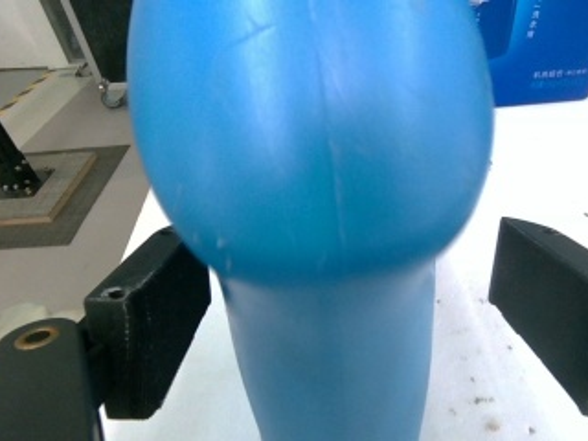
In the comparison between the point at (59, 63) and the point at (563, 118), the closer to the camera is the point at (563, 118).
The point at (458, 294) lies at roughly 0.21m from the camera.
Out of the point at (572, 348) and the point at (56, 160), the one further from the camera is the point at (56, 160).
Of the pair the point at (449, 252) and the point at (441, 384), the one farther out is the point at (449, 252).
